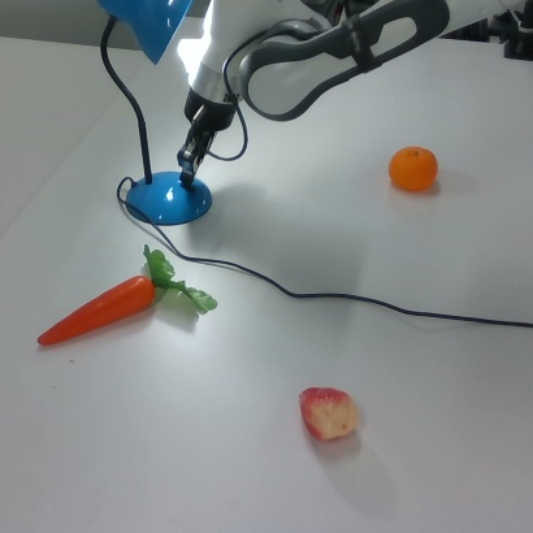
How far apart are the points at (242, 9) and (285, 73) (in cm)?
11.9
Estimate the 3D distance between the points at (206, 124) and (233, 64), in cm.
10.7
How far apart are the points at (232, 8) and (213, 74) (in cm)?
9.8
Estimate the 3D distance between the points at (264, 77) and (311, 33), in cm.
10.1
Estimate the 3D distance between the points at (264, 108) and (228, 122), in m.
0.172
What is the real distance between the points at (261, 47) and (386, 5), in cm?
15.7
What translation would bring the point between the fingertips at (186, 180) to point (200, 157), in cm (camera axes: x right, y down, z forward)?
2.1, -3.0, -5.9
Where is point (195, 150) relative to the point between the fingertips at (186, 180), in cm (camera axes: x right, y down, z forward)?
1.3, -3.9, -8.3
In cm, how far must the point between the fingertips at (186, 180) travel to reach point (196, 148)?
9.9
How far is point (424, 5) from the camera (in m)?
0.875
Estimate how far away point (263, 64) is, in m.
0.952
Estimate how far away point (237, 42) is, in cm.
103.1
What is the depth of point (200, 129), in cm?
114.0
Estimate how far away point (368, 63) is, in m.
0.920
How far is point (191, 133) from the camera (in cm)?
114.9
